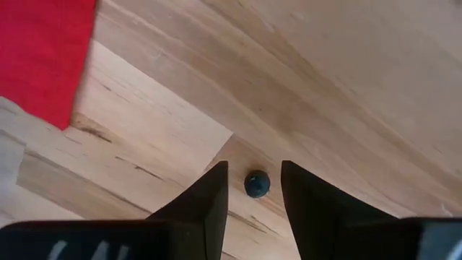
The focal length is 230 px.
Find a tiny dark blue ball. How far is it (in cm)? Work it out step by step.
Position in the image: (257, 183)
Endpoints: (257, 170), (257, 198)
Size in pixels = 198 - 170 = 28 px
Real size: about 1.6 cm
Distance from the camera = focal length * real size / size in pixels = 230 * 1.6 / 28 = 13.1 cm
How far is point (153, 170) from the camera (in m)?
0.149
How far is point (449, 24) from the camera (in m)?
0.095
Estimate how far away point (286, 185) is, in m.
0.093
